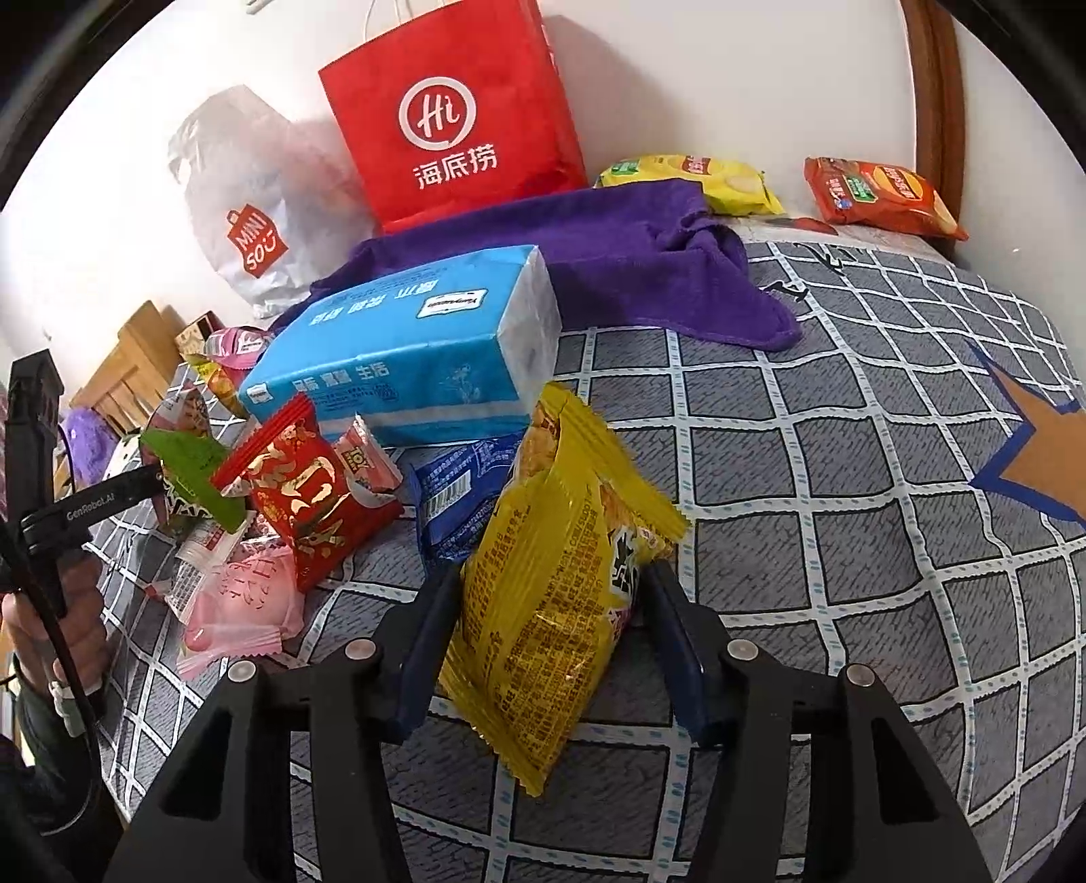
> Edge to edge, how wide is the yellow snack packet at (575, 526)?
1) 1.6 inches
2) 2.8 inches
1
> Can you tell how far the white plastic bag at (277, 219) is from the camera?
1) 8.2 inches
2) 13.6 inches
2
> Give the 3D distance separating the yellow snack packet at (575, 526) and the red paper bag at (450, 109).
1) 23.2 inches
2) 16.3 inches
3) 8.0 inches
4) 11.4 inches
2
